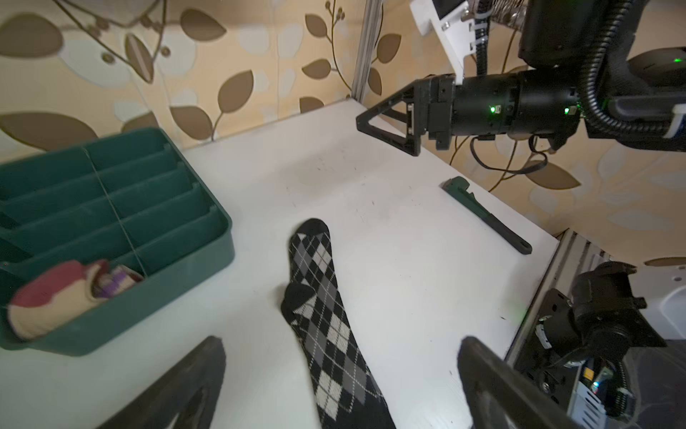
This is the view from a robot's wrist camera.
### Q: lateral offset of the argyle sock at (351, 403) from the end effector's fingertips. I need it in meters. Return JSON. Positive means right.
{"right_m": 0.013}

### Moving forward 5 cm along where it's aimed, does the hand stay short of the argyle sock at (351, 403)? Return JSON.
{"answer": true}

